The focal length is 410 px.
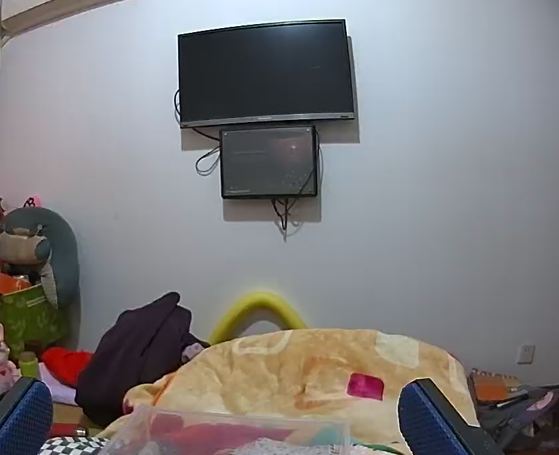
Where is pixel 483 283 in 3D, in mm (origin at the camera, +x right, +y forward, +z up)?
(905, 1663, -221)

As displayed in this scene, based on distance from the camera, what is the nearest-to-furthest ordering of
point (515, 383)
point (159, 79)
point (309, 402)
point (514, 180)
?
point (309, 402) → point (515, 383) → point (514, 180) → point (159, 79)

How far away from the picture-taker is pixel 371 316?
1.735 meters

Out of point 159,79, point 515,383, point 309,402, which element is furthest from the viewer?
point 159,79

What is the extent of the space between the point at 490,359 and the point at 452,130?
1032mm

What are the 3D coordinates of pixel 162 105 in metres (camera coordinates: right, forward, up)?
(-0.514, 1.773, 0.561)

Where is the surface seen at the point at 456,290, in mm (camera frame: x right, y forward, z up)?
(780, 1680, -254)

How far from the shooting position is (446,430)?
87 millimetres

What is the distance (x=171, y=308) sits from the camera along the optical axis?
1.206 metres

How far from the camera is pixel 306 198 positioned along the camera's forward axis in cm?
173.0

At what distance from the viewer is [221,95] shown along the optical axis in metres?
1.665

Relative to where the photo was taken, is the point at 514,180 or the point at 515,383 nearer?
the point at 515,383

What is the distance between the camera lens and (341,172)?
67.18 inches

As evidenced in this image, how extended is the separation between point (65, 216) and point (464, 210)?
185.3 cm

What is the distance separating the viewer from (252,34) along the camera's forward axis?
1631 millimetres

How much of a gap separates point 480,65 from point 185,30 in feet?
4.374

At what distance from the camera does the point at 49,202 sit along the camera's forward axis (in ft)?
6.126

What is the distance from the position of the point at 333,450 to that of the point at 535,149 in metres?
1.712

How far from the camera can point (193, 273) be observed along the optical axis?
1811mm

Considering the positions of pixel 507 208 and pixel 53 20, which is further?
pixel 53 20

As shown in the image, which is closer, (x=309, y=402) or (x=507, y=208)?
(x=309, y=402)

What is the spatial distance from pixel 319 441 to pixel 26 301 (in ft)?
5.280

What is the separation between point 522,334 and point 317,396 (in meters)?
1.347
